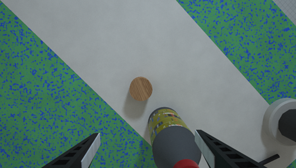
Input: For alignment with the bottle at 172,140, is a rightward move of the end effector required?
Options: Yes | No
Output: Yes
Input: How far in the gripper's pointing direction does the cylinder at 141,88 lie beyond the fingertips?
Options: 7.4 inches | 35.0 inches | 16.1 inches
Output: 7.4 inches
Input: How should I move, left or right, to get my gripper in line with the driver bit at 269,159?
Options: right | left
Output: right
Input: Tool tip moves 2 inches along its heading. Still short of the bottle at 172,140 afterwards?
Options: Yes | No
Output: Yes
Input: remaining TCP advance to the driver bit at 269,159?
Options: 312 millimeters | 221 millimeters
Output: 221 millimeters
